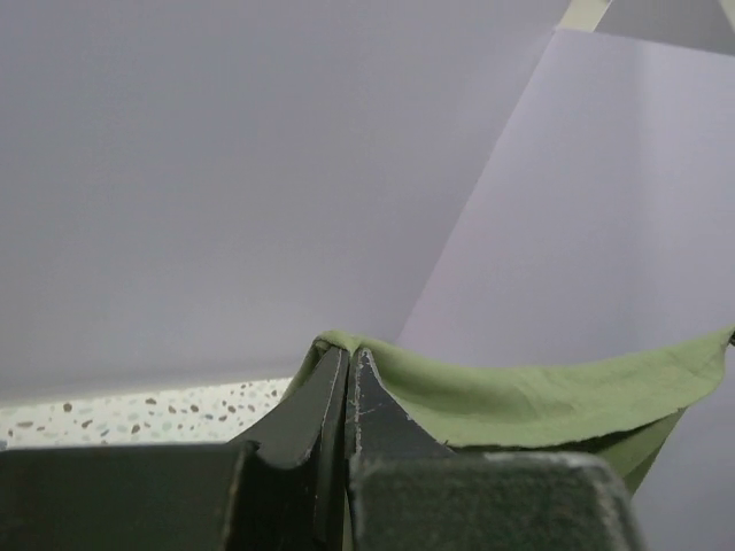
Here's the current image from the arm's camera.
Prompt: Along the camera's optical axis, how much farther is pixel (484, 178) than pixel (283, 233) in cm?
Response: Approximately 22.4 centimeters

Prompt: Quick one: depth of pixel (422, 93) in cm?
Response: Approximately 84.2 centimeters

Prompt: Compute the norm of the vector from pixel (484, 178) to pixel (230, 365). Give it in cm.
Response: Approximately 72.1 centimeters

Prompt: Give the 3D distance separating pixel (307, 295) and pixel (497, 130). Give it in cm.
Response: Approximately 56.9 centimeters

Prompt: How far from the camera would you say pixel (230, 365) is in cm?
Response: Approximately 95.5 centimeters

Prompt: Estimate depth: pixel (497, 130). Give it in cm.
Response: Approximately 101.5 centimeters

